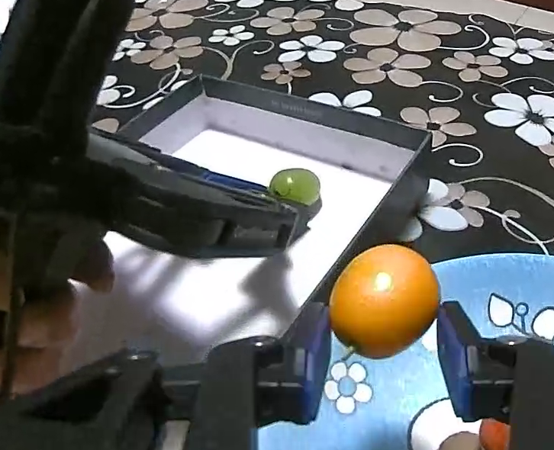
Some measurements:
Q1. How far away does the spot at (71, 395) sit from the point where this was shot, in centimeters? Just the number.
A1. 8

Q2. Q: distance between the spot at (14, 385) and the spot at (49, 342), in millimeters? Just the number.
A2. 22

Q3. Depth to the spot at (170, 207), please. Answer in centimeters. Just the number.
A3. 18

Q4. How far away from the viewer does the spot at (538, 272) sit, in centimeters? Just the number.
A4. 24

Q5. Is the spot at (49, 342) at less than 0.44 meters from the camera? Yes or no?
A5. Yes

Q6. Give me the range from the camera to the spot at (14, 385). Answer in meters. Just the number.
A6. 0.18

